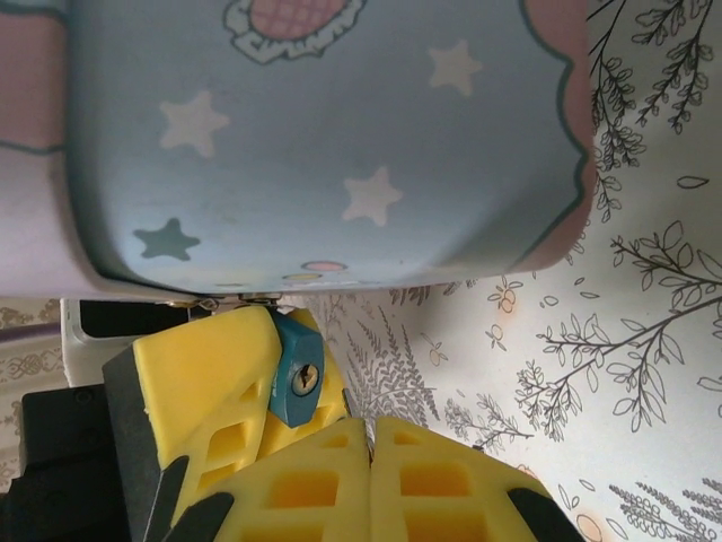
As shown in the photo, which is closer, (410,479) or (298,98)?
(298,98)

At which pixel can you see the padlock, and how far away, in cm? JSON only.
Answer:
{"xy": [296, 368], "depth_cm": 10.8}

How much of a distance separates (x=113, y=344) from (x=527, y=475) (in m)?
0.16

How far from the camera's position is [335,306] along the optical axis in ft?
1.08

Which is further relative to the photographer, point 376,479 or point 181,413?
point 181,413

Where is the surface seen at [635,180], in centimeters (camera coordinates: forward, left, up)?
(9.7, -6.0, 2.0)

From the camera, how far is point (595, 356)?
0.12 meters

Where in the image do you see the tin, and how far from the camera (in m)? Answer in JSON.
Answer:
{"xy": [327, 136], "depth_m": 0.048}

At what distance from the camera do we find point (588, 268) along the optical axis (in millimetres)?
113

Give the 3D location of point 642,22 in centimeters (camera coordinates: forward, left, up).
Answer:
(8.9, -5.7, 5.1)

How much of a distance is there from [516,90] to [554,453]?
0.413 feet

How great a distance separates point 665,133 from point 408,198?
7.0 cm

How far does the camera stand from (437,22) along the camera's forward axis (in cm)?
4.7

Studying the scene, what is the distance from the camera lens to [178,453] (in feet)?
0.33

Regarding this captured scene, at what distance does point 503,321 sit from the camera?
0.15 meters

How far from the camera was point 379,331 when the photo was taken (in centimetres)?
25.8

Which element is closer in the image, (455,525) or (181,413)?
(455,525)

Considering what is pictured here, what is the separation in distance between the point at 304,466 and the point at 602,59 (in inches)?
4.14

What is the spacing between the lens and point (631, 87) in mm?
94
